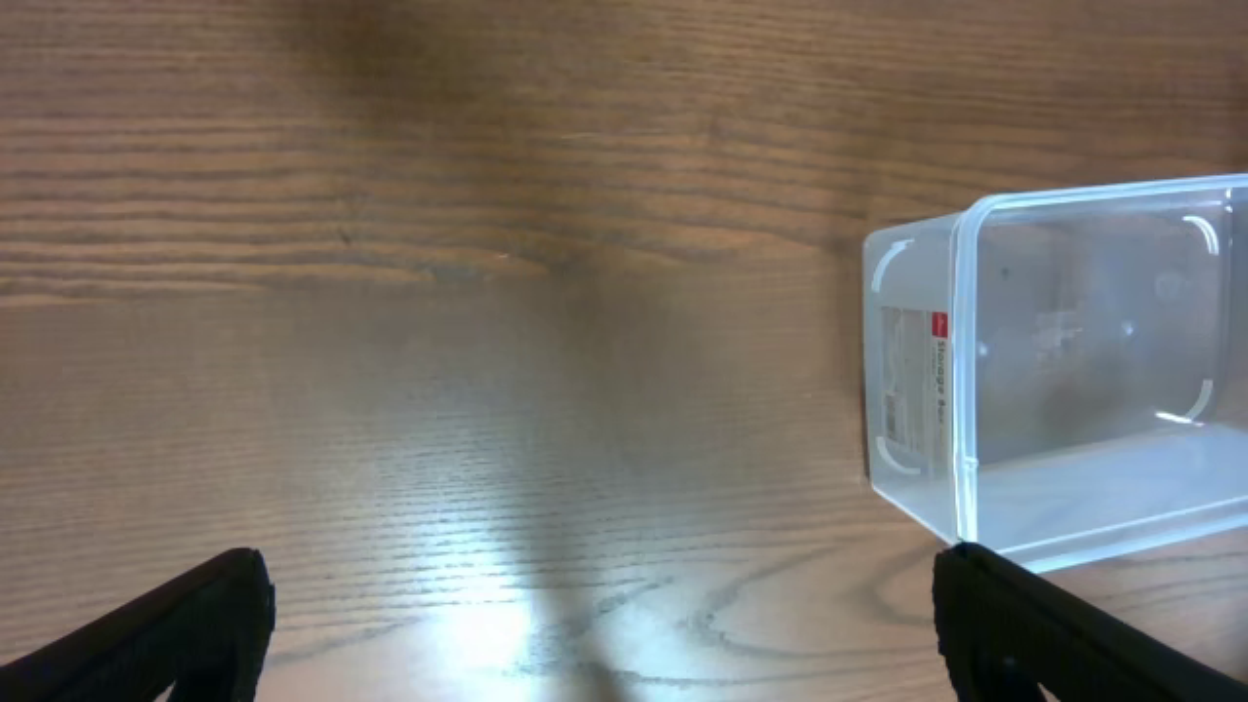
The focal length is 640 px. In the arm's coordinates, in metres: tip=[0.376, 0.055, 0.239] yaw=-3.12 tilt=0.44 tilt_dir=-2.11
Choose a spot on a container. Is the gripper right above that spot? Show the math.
Container: pixel (1055, 301)
Spot straight below the gripper: (514, 373)
Error right in the picture ≈ 0.351 m
Error up in the picture ≈ 0.041 m
Picture right, in the arm's axes = (cos(yaw), sin(yaw)) = (cos(-3.12), sin(-3.12)) = (-1.000, -0.022)
Picture up, in the arm's axes = (-sin(yaw), cos(yaw)) = (0.022, -1.000)
Move = error right × picture right + error up × picture up = 0.351 × (-1.000, -0.022) + 0.041 × (0.022, -1.000) = (-0.350, -0.049) m
Goal = tip + move = (0.376, 0.055) + (-0.350, -0.049) = (0.026, 0.006) m
Length of the move = √((-0.350)² + (-0.049)²) = 0.353 m
Lined up (within 0.02 m)? 0.353 ≥ 0.02, so no
